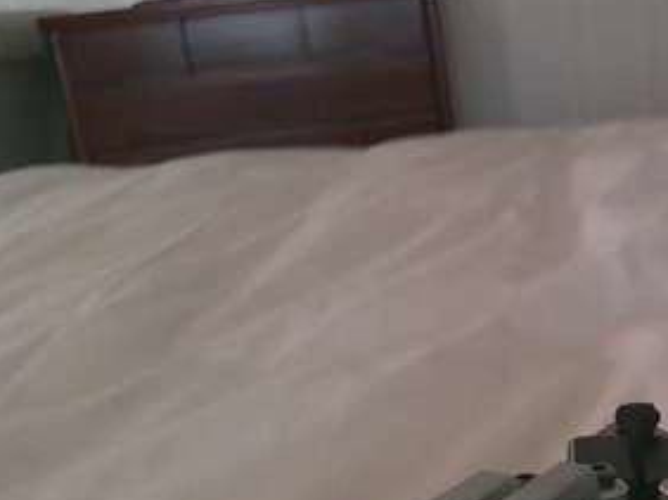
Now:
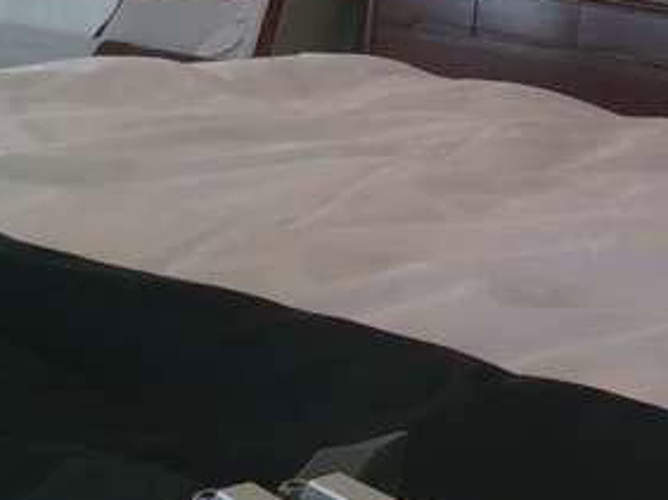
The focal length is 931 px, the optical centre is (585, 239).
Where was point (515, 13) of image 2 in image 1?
[233, 38]
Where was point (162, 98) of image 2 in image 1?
out of view
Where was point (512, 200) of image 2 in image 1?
[53, 483]
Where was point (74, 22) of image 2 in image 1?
out of view
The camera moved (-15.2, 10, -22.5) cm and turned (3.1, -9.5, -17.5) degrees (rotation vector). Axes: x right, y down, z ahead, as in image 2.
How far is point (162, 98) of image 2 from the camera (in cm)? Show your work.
Match in image 1: out of view, so can't triangulate
Depth: about 91.6 cm
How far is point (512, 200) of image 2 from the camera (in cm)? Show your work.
Match in image 1: (53, 483)
Lens distortion: small
Corrected for the turn = (53, 483) rotated by (-3.1, 9.5, 17.5) degrees = (184, 377)
Shift in x = 184 - 512 = -328 px
Pixels from centre = 184 - 585 = -401 px
Depth = (focal length * move right - pixels from centre * move ahead) / shift = (931 * (-15.2) - (-401) * (-22.5)) / (-328) = (-14151.2 - 9022.5) / (-328) = -23173.7 / (-328) = 70.7 cm
